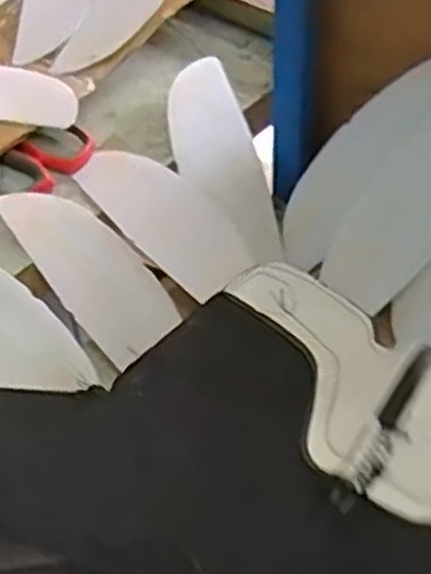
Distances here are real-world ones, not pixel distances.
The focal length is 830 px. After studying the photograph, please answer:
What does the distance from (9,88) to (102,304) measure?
24.0 centimetres

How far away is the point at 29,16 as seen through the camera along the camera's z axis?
2.654ft

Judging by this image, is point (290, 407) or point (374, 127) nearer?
point (290, 407)

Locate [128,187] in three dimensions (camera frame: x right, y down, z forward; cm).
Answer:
(-7.0, -8.0, 67.0)

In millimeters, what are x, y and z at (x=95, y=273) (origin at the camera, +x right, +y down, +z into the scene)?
(-89, -10, 619)

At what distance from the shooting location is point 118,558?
0.315 m

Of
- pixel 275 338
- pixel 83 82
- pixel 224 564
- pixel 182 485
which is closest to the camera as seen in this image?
pixel 224 564

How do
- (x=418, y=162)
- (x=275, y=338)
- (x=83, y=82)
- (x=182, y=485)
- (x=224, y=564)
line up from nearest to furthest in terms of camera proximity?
(x=224, y=564) → (x=182, y=485) → (x=275, y=338) → (x=418, y=162) → (x=83, y=82)

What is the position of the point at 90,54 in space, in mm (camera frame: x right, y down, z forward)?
(-113, -209, 752)

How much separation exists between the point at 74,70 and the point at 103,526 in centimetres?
51.2

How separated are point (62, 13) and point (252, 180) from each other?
0.271 metres

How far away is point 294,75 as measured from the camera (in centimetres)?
64.1

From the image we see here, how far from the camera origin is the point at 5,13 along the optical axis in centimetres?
82.3

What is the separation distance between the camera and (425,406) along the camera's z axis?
0.313 meters

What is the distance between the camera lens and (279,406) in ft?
1.183

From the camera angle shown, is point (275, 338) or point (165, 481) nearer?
point (165, 481)

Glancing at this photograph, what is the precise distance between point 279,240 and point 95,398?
309 mm

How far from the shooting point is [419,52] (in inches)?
24.59

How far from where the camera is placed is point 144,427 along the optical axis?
1.216 ft

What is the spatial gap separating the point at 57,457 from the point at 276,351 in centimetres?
11.1

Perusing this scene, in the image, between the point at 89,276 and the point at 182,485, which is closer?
the point at 182,485

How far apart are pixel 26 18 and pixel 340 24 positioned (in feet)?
1.107

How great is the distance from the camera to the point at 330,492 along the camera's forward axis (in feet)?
1.023
